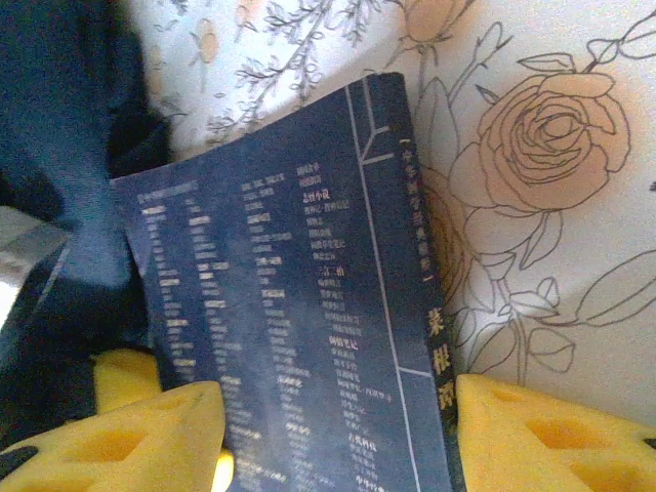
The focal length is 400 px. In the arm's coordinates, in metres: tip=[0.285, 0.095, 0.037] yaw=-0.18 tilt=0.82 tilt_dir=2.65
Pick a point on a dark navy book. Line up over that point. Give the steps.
Dark navy book: at (281, 243)
Where the gripper would land: (371, 377)
Gap right in the image ≈ -0.031 m
Gap up in the image ≈ 0.031 m
Image right, in the arm's axes = (cos(yaw), sin(yaw)) = (cos(-0.18), sin(-0.18)) = (0.984, -0.179)
Image up, in the arm's axes = (-sin(yaw), cos(yaw)) = (0.179, 0.984)
Move = gap right × image right + gap up × image up = -0.031 × (0.984, -0.179) + 0.031 × (0.179, 0.984) = (-0.025, 0.036) m
Target = tip + move = (0.285, 0.095) + (-0.025, 0.036) = (0.260, 0.131) m
Distance to move = √((-0.025)² + 0.036²) = 0.044 m
Already lined up (within 0.02 m)? 0.044 ≥ 0.02, so no
